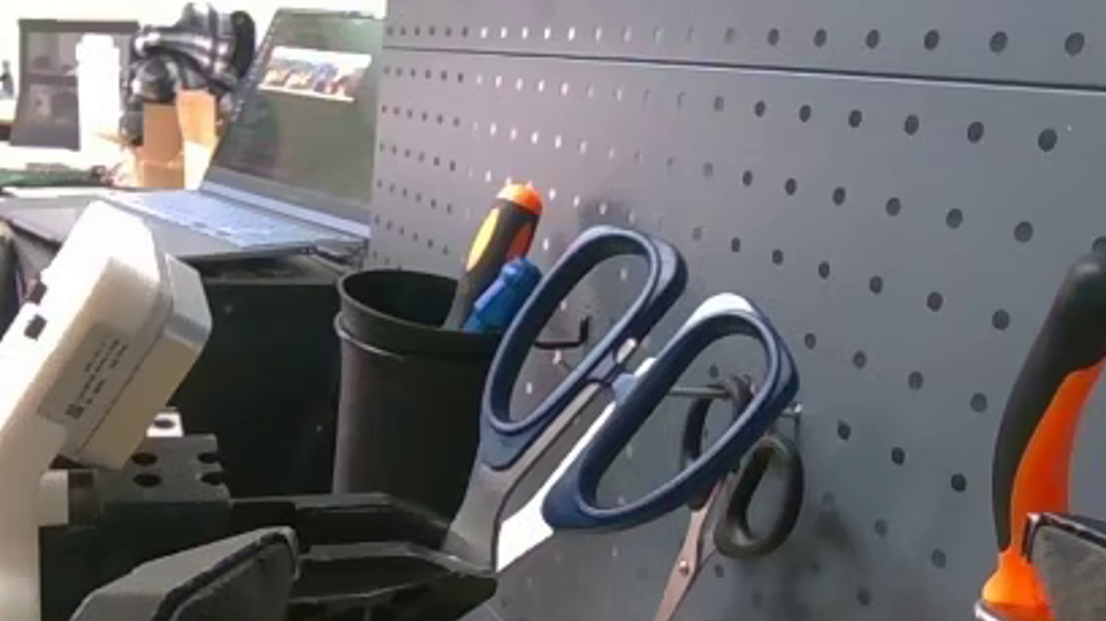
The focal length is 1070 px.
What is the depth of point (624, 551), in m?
0.469
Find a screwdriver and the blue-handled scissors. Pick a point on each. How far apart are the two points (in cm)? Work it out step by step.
Screwdriver: pixel (508, 231), depth ≈ 51.3 cm
Blue-handled scissors: pixel (513, 443), depth ≈ 32.7 cm
Gap in the image plane ≈ 10.8 cm
Depth gap = 51.3 - 32.7 = 18.6 cm
Distance = √(gap in the image plane² + depth gap²) = √(10.8² + 18.6²) = 21.5 cm
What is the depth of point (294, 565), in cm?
11.4
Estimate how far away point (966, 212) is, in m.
0.296
